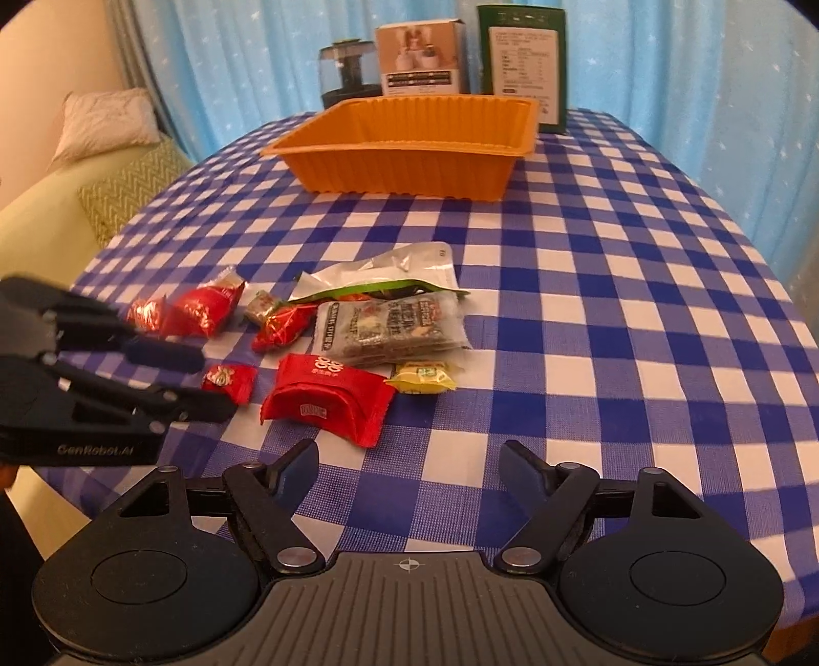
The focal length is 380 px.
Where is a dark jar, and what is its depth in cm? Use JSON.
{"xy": [344, 71], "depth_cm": 56.9}
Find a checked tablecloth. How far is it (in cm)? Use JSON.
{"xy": [614, 307], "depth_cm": 22.4}
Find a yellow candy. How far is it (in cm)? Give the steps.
Location: (422, 379)
Edges: (389, 377), (452, 379)
Size in the image = sqrt((452 - 389)^2 + (379 - 377)^2) = 63 px
Physical size ≈ 3.0 cm
Depth = focal length * physical size / size in the image = 380 * 3.0 / 63 = 18.1 cm
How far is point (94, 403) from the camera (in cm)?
10.8
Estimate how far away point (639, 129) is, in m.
0.640
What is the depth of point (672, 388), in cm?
17.7
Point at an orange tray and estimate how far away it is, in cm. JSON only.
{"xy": [409, 153], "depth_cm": 30.3}
